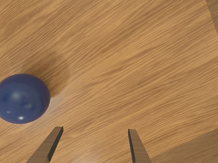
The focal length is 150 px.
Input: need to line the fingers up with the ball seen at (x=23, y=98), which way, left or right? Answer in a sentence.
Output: In the photo, the ball seen at (x=23, y=98) is found to the left of the gripper.
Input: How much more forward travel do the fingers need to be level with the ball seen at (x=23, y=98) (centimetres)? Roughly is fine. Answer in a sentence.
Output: Along the tool axis, the ball seen at (x=23, y=98) sits beyond the tool tip by 4 cm.
